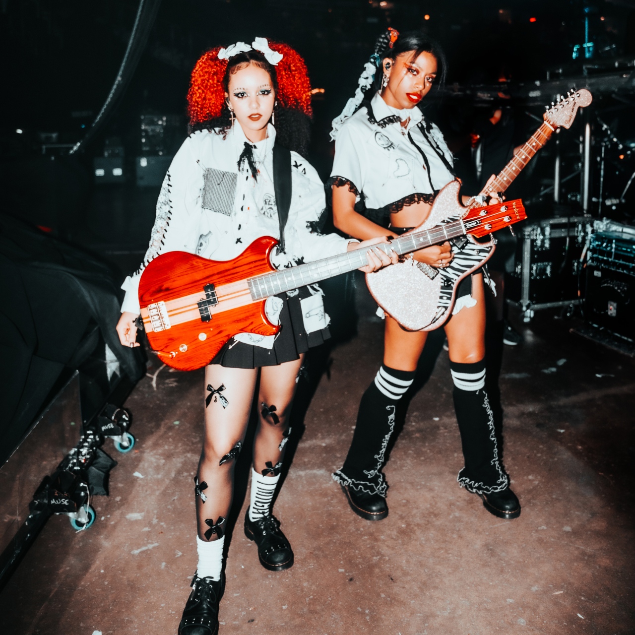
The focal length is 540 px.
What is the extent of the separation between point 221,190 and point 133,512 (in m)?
1.75

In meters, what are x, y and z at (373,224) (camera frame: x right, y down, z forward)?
(0.22, -0.36, 2.12)

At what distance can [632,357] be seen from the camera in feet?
14.0

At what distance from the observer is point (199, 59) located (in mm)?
1918

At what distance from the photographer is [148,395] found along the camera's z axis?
3945mm

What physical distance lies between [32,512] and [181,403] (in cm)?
144

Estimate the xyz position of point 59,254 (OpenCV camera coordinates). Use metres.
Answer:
(-1.72, -0.42, 3.59)

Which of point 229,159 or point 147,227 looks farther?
point 147,227

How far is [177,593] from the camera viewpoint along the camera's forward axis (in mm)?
2164

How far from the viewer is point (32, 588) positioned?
2227 mm

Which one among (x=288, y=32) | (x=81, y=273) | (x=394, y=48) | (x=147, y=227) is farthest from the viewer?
(x=288, y=32)

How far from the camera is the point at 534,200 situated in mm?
6828

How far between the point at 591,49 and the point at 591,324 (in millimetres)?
4553

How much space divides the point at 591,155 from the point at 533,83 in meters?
1.24

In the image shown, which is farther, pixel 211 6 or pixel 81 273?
pixel 211 6

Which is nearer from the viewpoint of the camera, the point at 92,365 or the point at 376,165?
the point at 376,165

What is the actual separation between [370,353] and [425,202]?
8.58 feet

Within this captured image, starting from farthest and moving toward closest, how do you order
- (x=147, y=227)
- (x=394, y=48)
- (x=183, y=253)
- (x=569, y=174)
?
1. (x=147, y=227)
2. (x=569, y=174)
3. (x=394, y=48)
4. (x=183, y=253)

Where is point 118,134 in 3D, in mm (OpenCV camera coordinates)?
(-6346, -5840, 17141)

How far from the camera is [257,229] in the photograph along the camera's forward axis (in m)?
1.84

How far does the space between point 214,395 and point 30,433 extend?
3.71ft

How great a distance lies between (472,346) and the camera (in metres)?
2.32

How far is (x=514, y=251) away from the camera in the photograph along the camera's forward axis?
5418 mm
